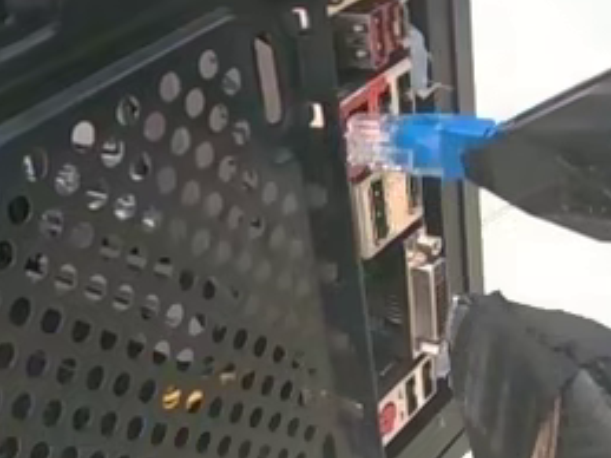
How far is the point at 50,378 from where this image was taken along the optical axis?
0.492ft

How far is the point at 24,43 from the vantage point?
13.3 centimetres

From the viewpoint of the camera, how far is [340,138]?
0.205 m

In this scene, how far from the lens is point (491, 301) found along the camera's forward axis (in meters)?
0.100

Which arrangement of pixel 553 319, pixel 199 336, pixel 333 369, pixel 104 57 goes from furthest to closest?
1. pixel 333 369
2. pixel 199 336
3. pixel 104 57
4. pixel 553 319

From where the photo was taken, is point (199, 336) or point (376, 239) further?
point (376, 239)

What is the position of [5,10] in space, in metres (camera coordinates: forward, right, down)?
(0.130, -0.043, -0.032)

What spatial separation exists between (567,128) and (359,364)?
0.084m

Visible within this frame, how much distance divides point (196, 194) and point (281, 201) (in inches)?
1.06

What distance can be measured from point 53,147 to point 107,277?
0.027 metres

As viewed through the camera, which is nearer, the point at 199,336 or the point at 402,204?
the point at 199,336

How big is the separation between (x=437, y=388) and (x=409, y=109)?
0.289 ft

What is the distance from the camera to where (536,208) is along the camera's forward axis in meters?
0.183

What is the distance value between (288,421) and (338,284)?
1.30 inches

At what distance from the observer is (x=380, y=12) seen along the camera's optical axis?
0.699ft

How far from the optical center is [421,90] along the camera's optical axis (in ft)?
0.758

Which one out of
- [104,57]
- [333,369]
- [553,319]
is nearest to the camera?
[553,319]

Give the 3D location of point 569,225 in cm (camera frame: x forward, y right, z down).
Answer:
(17.8, 4.7, -0.1)

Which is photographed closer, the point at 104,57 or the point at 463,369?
the point at 463,369

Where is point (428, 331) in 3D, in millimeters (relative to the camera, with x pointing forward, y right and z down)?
(262, 32, 28)

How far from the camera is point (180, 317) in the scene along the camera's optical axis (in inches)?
6.88

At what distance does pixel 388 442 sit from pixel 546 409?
0.178 metres

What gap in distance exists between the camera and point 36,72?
0.136 m
